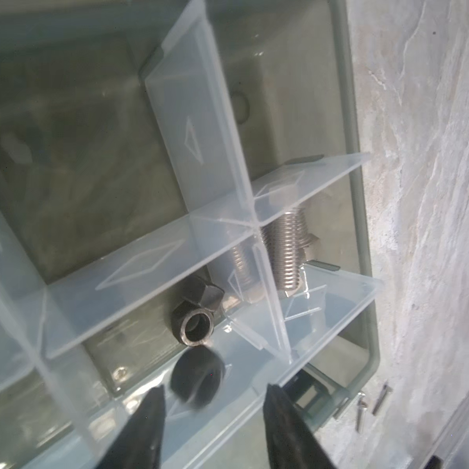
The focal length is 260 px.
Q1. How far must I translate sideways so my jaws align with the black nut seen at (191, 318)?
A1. Left by 0.4 inches.

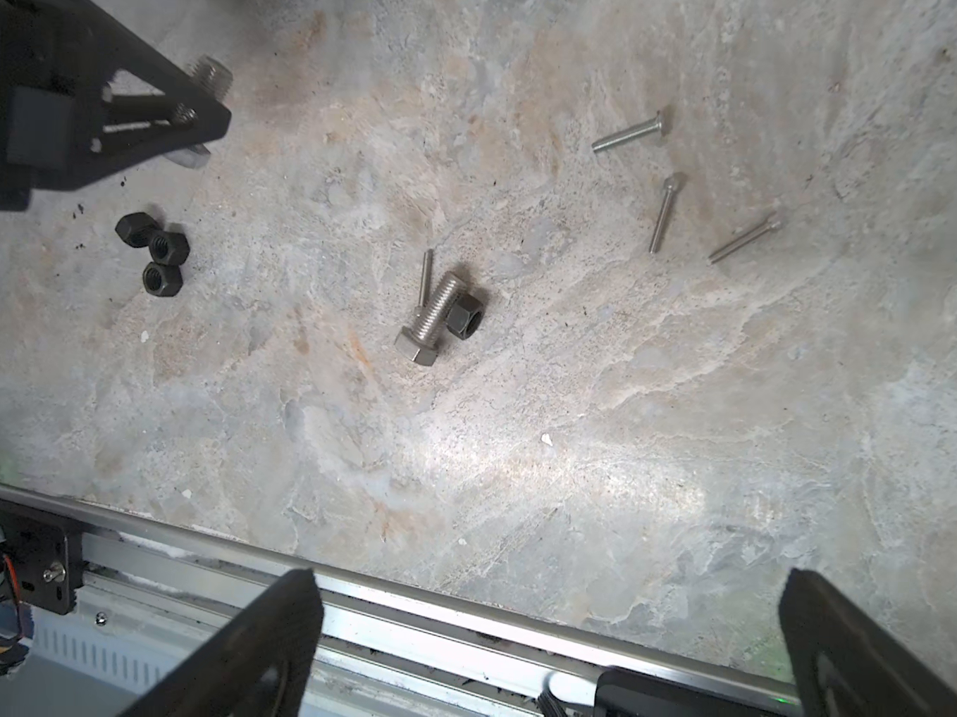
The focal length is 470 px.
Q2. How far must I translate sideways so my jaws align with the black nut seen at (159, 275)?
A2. Left by 10.2 inches.

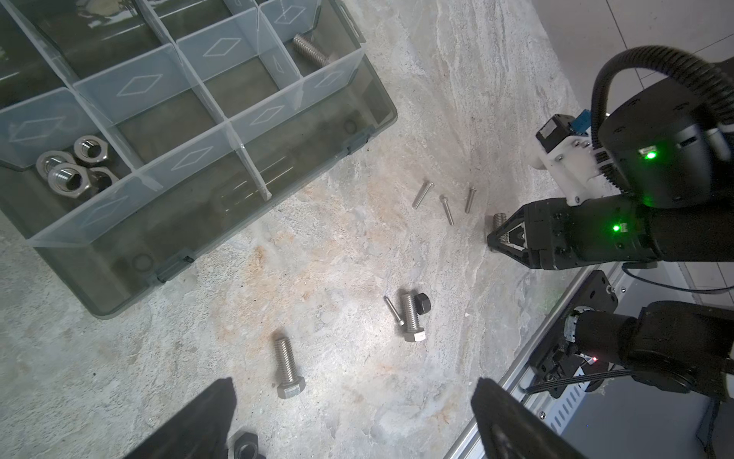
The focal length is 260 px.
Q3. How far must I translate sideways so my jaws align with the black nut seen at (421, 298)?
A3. Right by 3.2 inches.

